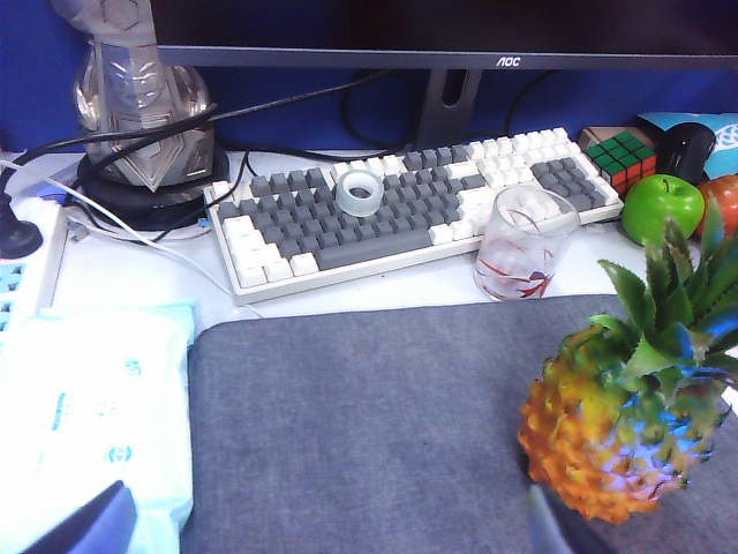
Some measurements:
Prompt: A vertical line starts at the photo's centre and slides sideways. To cross the white power strip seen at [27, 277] before reaching a side edge, which way should it slide, left or right?
Response: left

Prompt: For the pineapple to stay on its side of the gripper but get farther away, must it move right or left in the camera's view?
Response: right

Prompt: To get the white power strip sliding toward the pineapple, which side of it do I hit, right or left, camera view?
Response: left

Prompt: If an ultrasonic sensor beside the lens pinged both, which echo would return last: the black monitor or the pineapple?
Response: the black monitor

